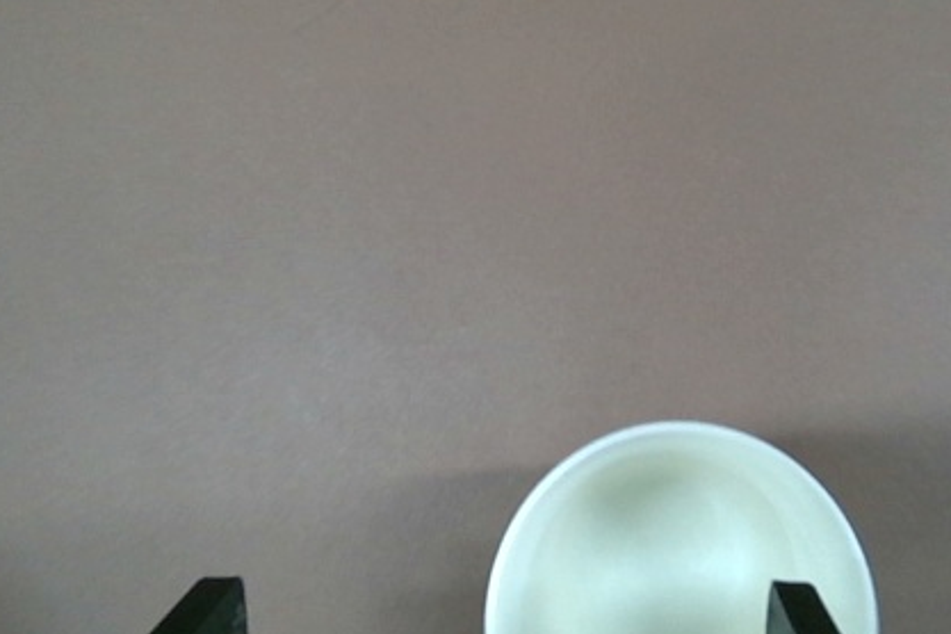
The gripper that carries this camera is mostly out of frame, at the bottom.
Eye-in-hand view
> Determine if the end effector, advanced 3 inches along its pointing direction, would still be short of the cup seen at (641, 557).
no
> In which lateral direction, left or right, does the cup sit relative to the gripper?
right
